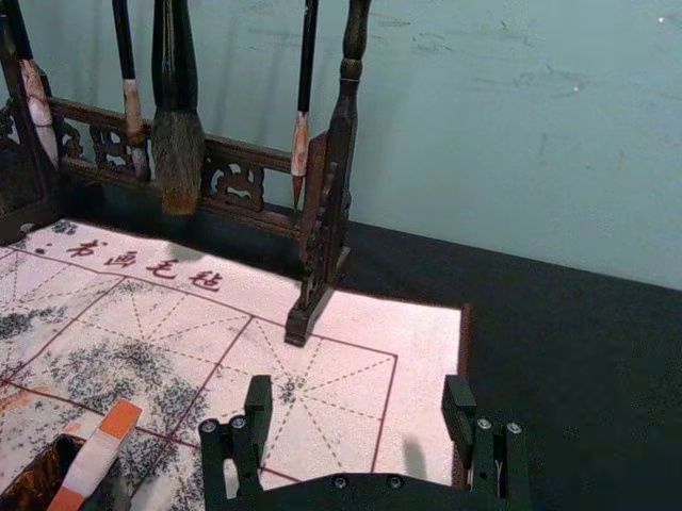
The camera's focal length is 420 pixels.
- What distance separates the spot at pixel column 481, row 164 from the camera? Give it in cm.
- 36.2 cm
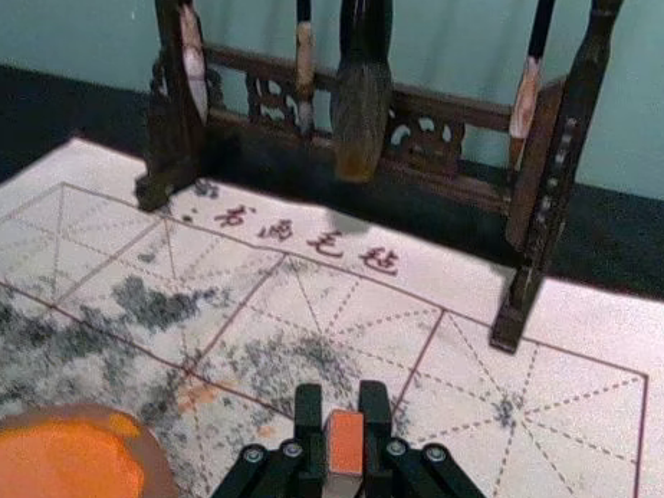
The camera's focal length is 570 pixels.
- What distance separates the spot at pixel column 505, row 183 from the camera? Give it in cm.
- 29.7 cm
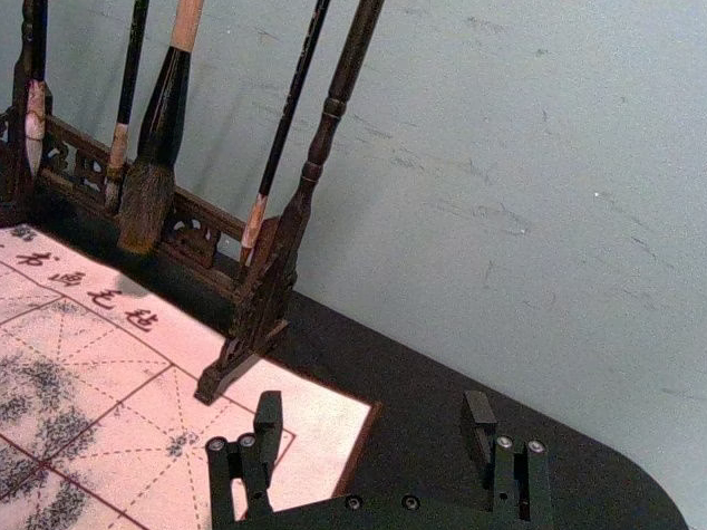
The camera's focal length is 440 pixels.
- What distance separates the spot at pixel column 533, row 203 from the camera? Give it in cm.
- 36.4 cm
